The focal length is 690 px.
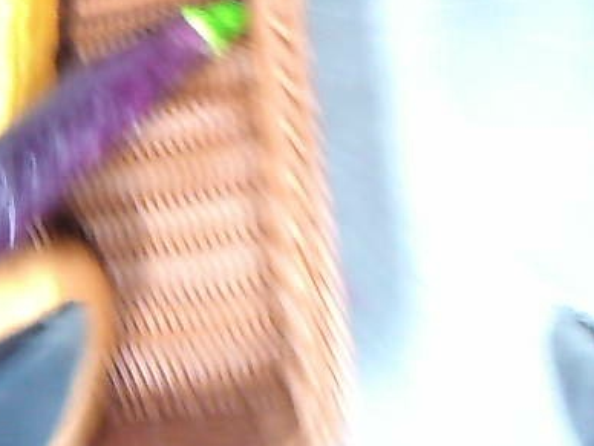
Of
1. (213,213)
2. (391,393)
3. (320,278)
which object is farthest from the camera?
(213,213)

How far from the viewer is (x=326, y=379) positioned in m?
0.256

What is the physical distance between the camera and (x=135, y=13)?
0.314m

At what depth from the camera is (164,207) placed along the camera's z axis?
0.322 m

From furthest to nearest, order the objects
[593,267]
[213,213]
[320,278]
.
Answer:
[213,213]
[593,267]
[320,278]

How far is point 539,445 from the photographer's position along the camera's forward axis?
30.0cm

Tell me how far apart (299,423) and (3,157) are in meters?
0.145

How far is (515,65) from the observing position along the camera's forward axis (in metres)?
0.288

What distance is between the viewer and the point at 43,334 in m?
0.098

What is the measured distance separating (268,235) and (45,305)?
0.316ft

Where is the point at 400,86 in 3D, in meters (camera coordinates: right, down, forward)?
(0.046, -0.060, 0.300)

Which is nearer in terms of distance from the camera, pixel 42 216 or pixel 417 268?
pixel 42 216

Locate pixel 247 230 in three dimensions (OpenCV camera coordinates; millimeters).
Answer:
(-23, 3, 316)

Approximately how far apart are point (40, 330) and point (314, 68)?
229 mm

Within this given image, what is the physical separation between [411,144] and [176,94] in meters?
0.110

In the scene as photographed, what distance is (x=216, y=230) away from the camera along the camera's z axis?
0.318 meters

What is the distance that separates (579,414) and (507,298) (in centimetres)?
20.6

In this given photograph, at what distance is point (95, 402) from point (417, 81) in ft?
0.637

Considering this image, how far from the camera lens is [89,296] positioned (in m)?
0.280

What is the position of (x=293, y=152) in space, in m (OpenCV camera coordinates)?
(-0.001, -0.026, 0.250)

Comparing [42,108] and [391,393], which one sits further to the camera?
[42,108]

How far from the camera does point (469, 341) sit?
30.3 cm

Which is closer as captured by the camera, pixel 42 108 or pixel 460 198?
pixel 42 108
